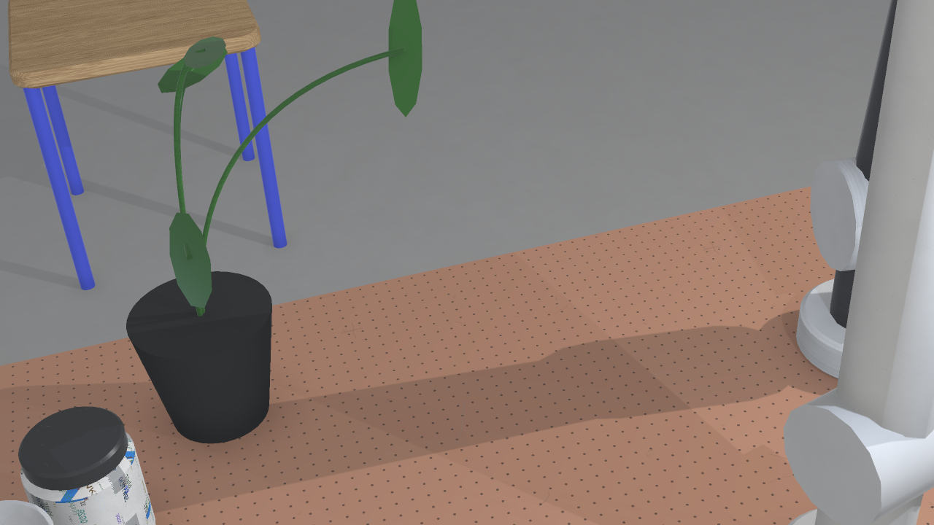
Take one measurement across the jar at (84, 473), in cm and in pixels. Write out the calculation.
Physical size ≈ 7.4 cm
Edges: (25, 491), (137, 459)
Size in the image = √((137 - 25)² + (491 - 459)²) = 116 px
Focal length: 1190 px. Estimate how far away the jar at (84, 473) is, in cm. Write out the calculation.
Distance = focal length · physical size / size in the image = 1190 · 7.4 / 116 = 75.9 cm
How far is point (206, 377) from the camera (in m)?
0.882
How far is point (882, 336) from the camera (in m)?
0.634
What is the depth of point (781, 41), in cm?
305.9
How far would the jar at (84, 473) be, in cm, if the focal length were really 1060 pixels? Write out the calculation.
Distance = focal length · physical size / size in the image = 1060 · 7.4 / 116 = 67.6 cm
